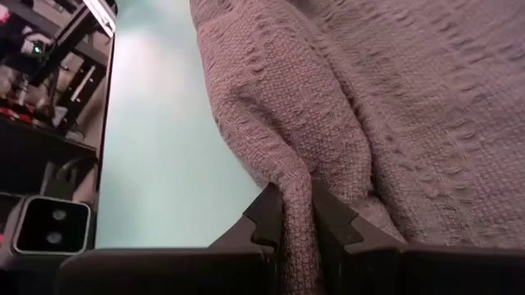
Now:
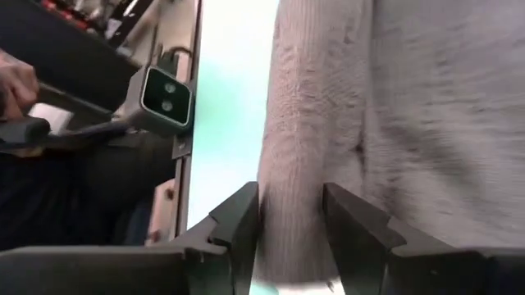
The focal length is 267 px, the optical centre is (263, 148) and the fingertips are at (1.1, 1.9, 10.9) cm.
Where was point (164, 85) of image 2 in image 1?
[52, 213]
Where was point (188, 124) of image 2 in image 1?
[84, 250]
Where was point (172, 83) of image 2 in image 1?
[62, 208]
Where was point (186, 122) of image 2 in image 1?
[83, 248]
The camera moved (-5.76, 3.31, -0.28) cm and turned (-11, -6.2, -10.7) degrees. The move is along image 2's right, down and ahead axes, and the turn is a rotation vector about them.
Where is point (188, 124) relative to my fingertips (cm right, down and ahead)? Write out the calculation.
Same point in image 1: (84, 250)
Lens distortion: small
With the camera's turn undone = (84, 250) rotated by (11, 6.2, 10.7) degrees = (120, 162)
Shift in x = 120 − 188 = -68 px
Pixels from centre = 120 − 263 = -143 px
Depth = (focal length × move right − pixels from centre × move ahead) / shift = (267 × (-5.76) − (-143) × (-0.28)) / (-68) = (-1537.92 − 40.04) / (-68) = -1577.96 / (-68) = 23.2 cm
Right of the camera = (x − centre x) × depth / focal length = (188 − 263) × 23.2 / 267 = -6.5 cm
Down from the camera = (y − centre y) × depth / focal length = (124 − 148) × 23.2 / 267 = -2.1 cm
From the fingertips = (right, down, depth) − fingertips = (-6.5, -2.1, 23.2) − (1.1, 1.9, 10.9) = (-7.6, -4.0, 12.3) cm
Would closing now pinch that exact spot? no
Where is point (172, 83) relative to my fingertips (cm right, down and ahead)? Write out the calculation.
Same point in image 1: (62, 208)
Lens distortion: small
With the camera's turn undone = (62, 208) rotated by (11, 6.2, 10.7) degrees = (103, 121)
Shift in x = 103 − 172 = -69 px
Pixels from centre = 103 − 263 = -160 px
Depth = (focal length × move right − pixels from centre × move ahead) / shift = (267 × (-5.76) − (-160) × (-0.28)) / (-69) = (-1537.92 − 44.8) / (-69) = -1582.72 / (-69) = 22.9 cm
Right of the camera = (x − centre x) × depth / focal length = (172 − 263) × 22.9 / 267 = -7.8 cm
Down from the camera = (y − centre y) × depth / focal length = (83 − 148) × 22.9 / 267 = -5.6 cm
From the fingertips = (right, down, depth) − fingertips = (-7.8, -5.6, 22.9) − (1.1, 1.9, 10.9) = (-8.9, -7.5, 12.0) cm
Would closing now pinch that exact spot? no
